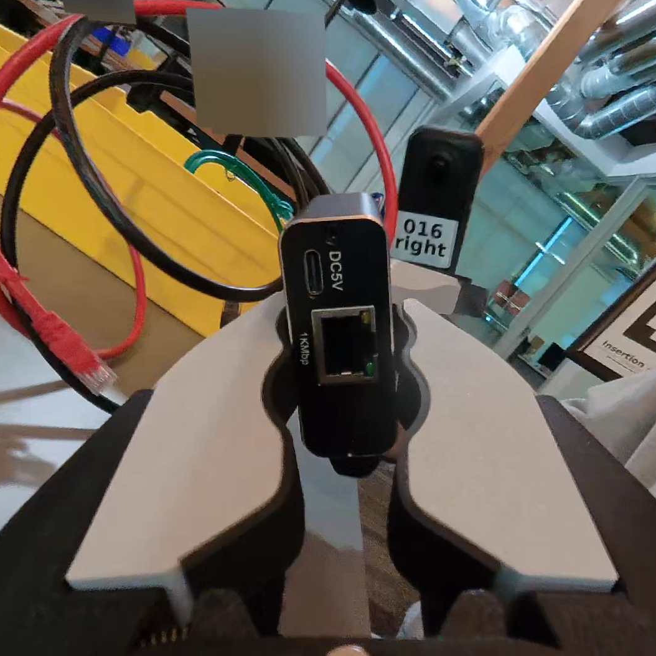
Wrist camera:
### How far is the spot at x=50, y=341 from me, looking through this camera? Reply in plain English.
Somewhere near 19.9 cm.

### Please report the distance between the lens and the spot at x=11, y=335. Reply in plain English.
26.3 cm or so.

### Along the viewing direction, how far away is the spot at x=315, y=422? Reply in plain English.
Around 11.8 cm.

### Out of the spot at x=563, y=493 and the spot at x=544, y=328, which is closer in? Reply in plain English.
The spot at x=563, y=493, I think.

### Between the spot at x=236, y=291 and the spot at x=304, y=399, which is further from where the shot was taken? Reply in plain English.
The more distant is the spot at x=236, y=291.

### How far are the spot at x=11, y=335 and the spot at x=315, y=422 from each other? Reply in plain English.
21.3 cm or so.

